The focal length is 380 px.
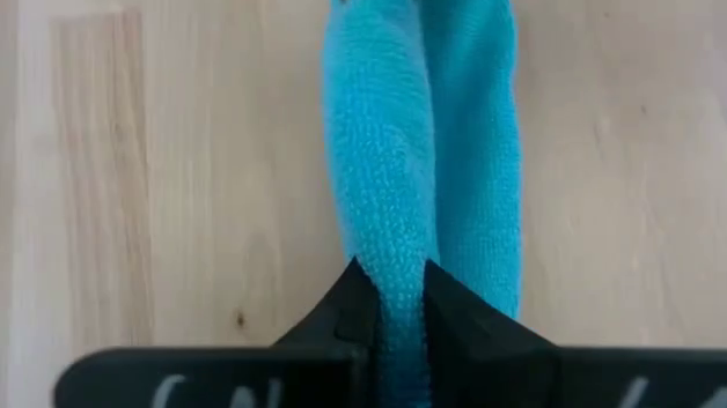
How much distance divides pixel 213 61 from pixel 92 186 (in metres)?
0.06

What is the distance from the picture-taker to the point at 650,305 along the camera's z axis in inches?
5.32

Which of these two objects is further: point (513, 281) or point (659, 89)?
point (659, 89)

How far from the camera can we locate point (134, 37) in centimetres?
14.0

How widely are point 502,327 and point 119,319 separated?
122 millimetres

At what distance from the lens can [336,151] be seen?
98 mm

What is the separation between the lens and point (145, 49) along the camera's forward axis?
140mm

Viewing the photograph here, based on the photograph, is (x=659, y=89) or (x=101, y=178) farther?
(x=659, y=89)

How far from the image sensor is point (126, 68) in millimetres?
138

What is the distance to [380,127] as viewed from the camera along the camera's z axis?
0.10 metres

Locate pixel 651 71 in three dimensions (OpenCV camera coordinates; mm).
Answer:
(118, -54, 153)

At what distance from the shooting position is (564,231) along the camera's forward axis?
0.14 m

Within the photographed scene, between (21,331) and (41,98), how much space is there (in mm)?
81

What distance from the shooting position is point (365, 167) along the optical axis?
0.09m

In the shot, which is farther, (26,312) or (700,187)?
(700,187)

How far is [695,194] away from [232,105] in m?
0.18

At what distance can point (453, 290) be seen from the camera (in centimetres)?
7.6

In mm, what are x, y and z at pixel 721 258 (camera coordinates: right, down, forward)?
(134, 20, 140)

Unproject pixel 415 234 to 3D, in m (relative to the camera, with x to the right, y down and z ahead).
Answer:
(0.012, 0.007, 0.090)

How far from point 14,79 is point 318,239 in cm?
12.6

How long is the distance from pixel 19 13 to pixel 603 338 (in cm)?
24.5
